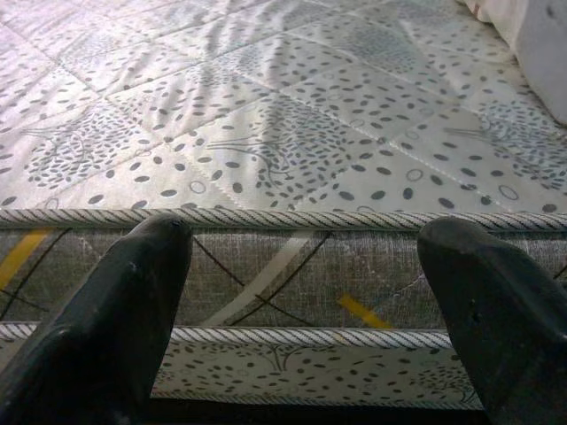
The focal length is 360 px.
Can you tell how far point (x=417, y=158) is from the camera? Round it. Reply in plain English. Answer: It's 22 cm away.
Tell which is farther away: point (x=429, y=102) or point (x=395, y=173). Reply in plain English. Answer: It would be point (x=429, y=102).
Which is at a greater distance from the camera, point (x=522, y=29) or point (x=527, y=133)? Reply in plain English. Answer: It's point (x=522, y=29).
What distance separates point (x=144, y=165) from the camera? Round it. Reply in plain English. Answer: The camera is 23 cm from point (x=144, y=165).
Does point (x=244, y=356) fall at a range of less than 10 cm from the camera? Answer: No
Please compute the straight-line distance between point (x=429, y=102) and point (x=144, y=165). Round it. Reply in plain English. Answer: They're about 21 cm apart.
